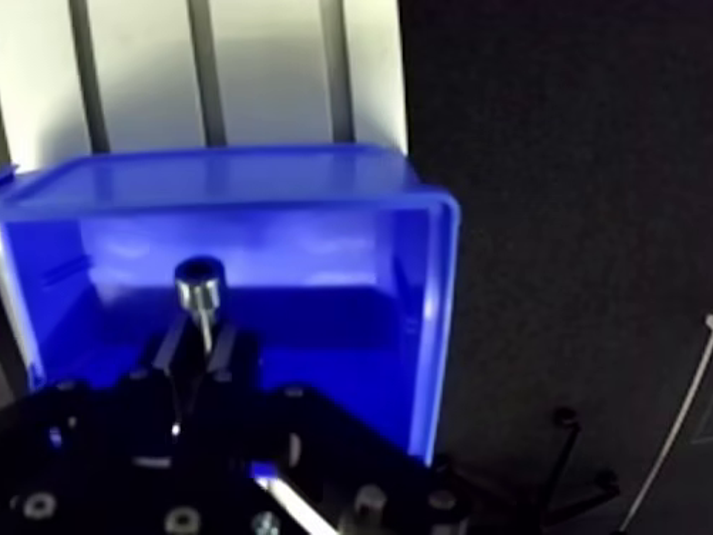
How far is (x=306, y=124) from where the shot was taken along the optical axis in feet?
0.678

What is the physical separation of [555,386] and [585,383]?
0.326 feet

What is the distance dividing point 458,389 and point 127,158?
1.315 m

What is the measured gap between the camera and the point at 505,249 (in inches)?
49.12

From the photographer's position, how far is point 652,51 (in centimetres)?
106.4

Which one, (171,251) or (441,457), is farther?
(441,457)

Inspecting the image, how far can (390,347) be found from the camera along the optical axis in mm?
244

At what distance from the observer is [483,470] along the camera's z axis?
155.0 cm

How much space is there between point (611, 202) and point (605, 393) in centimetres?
59.3

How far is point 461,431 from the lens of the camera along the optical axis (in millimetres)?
1474

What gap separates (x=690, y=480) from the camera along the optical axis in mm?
1712

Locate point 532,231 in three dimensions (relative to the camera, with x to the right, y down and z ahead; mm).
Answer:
(414, -86, 1233)

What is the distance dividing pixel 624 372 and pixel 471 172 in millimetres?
789

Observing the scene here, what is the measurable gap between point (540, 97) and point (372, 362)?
1.034 metres

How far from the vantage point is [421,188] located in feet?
0.488

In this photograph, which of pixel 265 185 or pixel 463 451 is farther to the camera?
pixel 463 451

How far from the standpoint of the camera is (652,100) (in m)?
1.115

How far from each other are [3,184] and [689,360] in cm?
177.1

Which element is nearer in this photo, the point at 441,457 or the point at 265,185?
the point at 265,185

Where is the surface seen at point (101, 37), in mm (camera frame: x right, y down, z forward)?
(-99, -92, 185)

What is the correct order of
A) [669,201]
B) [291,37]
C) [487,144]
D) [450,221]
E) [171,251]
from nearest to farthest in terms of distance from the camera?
1. [450,221]
2. [291,37]
3. [171,251]
4. [487,144]
5. [669,201]

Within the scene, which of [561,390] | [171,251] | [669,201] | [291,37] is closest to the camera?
[291,37]

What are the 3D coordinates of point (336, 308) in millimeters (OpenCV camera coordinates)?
(-9, 18, 237)
